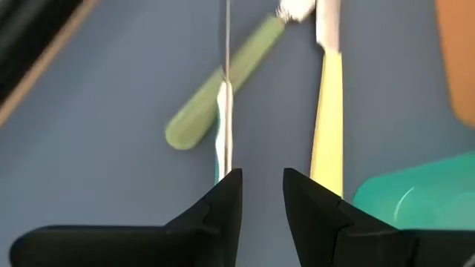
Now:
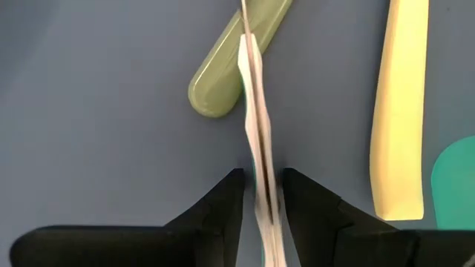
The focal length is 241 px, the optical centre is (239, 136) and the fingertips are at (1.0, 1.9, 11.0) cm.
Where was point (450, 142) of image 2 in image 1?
[364, 179]
